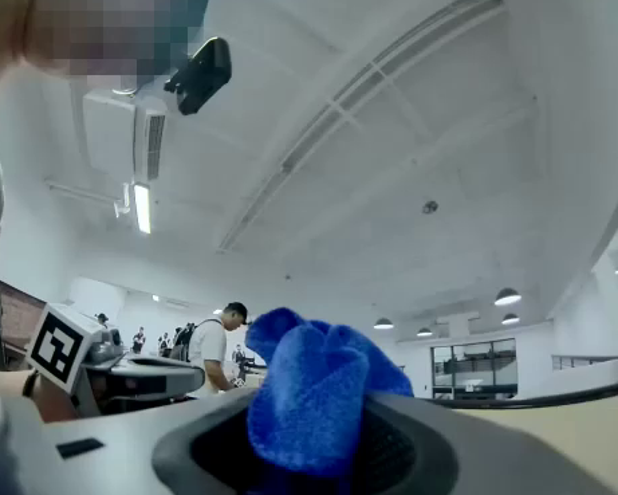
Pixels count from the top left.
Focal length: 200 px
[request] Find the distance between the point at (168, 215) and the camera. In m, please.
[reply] It's about 3.241 meters away.
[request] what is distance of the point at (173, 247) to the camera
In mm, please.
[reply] Somewhere near 3824 millimeters.
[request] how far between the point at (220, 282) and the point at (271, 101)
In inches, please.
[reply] 136.3 inches or so.
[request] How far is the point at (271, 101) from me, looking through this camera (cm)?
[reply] Depth: 193.1 centimeters.
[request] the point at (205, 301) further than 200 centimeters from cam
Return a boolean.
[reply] True
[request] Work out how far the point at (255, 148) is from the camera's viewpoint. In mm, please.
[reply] Looks like 2401 millimeters.
